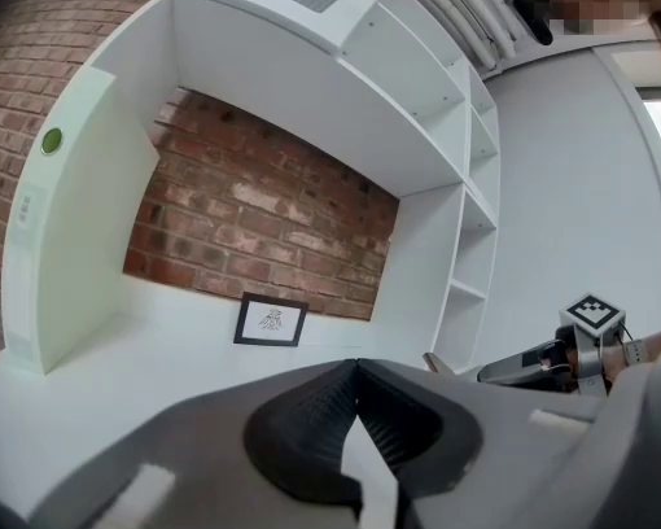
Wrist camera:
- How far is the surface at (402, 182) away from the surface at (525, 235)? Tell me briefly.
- Best guess: 690 millimeters.
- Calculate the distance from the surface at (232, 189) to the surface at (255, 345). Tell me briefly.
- approx 377 millimeters
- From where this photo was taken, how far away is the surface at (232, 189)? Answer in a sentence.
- It's about 457 millimeters away.
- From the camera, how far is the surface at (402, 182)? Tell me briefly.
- 519 millimeters or so.
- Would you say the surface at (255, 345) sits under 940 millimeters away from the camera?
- Yes
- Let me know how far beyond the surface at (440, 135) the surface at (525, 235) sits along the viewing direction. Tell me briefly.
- 138 millimeters.
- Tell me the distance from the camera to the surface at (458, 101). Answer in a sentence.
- It's 439 millimeters away.
